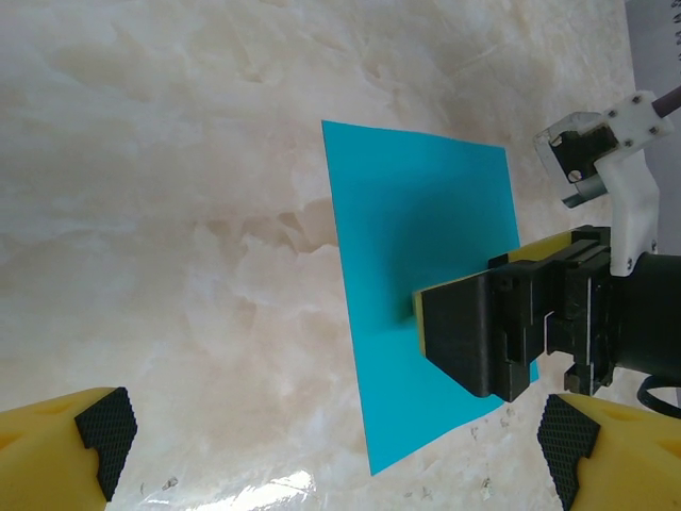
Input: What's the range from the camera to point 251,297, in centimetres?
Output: 18.7
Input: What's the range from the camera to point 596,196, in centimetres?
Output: 19.1
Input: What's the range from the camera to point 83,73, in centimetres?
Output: 15.4
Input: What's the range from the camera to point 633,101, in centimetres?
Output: 16.8
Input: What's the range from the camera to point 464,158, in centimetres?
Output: 30.4
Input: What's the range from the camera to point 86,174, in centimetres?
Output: 15.2
